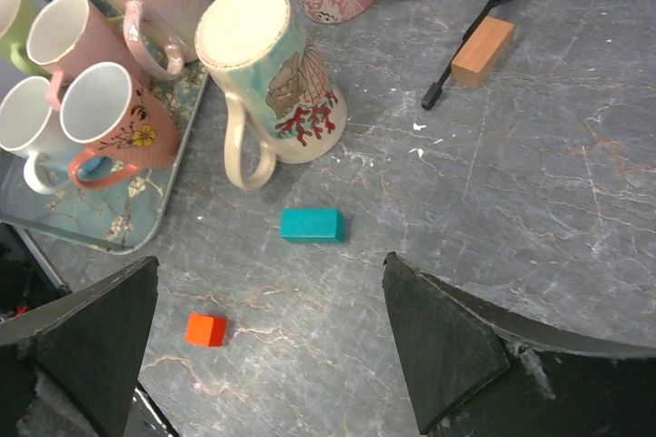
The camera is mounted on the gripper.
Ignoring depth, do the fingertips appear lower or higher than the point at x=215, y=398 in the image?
The fingertips are higher in the image.
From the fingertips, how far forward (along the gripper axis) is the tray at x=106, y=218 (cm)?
Roughly 20.3 centimeters.
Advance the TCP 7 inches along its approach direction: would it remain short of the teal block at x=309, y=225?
no
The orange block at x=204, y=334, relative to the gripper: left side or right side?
Left.
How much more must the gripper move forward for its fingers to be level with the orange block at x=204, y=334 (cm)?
Looks like 5.7 centimeters.
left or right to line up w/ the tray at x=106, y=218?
It's left for the tray at x=106, y=218.
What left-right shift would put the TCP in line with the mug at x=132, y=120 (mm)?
124 millimeters left.
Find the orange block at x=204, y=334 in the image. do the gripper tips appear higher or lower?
The gripper tips are higher in the image.
